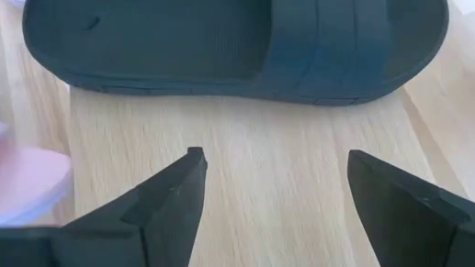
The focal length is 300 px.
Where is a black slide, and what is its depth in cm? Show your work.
Position in the image: (239, 21)
Edges: (23, 26), (446, 26)
Size in pixels = 446 - 23 = 423 px
Physical size: about 23.4 cm
Depth = focal length * physical size / size in pixels = 300 * 23.4 / 423 = 16.6 cm
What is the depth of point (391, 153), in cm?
17.3
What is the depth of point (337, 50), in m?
0.14
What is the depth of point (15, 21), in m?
0.35
